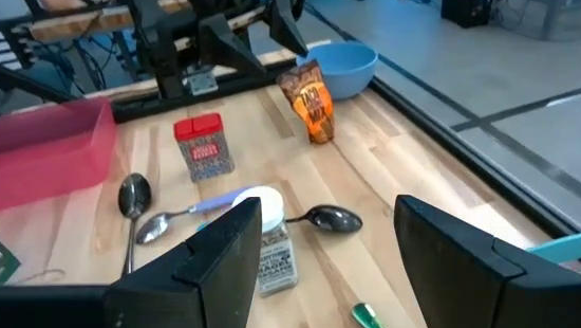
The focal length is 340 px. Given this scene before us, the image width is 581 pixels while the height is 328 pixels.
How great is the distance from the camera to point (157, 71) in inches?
24.96

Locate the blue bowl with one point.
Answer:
(342,66)

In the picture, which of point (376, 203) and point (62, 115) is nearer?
point (376, 203)

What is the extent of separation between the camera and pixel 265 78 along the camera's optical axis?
727 mm

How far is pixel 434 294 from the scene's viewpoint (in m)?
0.089

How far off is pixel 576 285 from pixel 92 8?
182.2 cm

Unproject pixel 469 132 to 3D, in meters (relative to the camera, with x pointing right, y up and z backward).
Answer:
(1.035, 0.180, -1.935)

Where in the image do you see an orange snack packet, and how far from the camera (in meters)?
[312, 102], 0.517 meters

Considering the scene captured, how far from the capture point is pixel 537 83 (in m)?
2.264

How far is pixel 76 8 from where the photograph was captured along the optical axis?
4.905 ft

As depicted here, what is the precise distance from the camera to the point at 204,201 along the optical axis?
1.490 feet

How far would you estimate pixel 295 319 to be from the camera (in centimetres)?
33.0

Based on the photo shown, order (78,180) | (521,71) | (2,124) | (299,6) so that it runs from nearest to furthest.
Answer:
(299,6) < (78,180) < (2,124) < (521,71)

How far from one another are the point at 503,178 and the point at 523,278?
1.373 ft

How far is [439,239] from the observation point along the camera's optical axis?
0.084 metres

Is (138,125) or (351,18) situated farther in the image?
(351,18)

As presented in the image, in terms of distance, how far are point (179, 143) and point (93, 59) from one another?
61.49 inches

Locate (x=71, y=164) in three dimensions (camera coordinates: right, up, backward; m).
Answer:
(-0.309, -0.001, -0.494)

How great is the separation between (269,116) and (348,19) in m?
3.605
